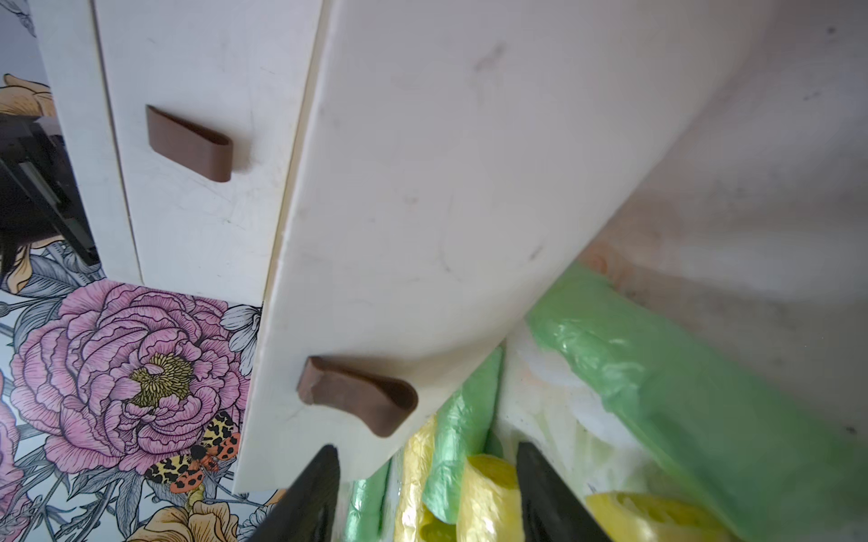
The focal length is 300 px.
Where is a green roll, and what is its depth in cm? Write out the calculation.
Position in the image: (465, 414)
Edge pixels: (436, 424), (486, 438)
Size in the image = sqrt((486 - 436)^2 + (438 - 424)^2) = 52 px
Real size ≈ 3.3 cm
Distance = focal length * real size / size in the image = 300 * 3.3 / 52 = 19.0 cm
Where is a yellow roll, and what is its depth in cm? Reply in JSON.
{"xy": [489, 509], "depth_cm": 16.0}
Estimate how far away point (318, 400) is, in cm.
10.5
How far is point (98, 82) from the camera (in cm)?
14.4
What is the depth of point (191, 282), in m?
0.238
